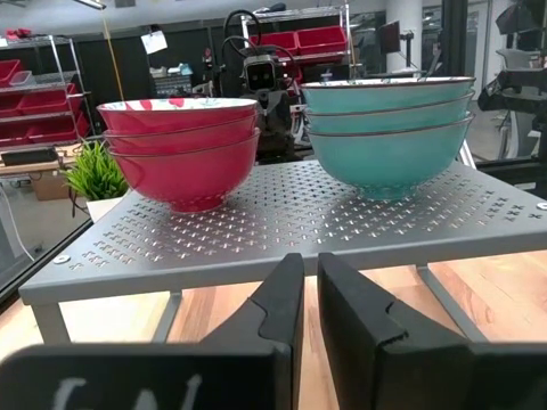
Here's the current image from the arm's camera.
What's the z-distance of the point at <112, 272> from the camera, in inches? approximately 8.2 inches
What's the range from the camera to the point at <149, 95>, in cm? approximately 453.6 centimeters
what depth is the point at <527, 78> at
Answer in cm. approximately 80.3 centimeters
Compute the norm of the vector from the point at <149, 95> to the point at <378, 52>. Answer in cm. approximately 271.4 centimeters
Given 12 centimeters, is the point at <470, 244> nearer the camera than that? nope
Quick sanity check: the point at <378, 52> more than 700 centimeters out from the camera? nope
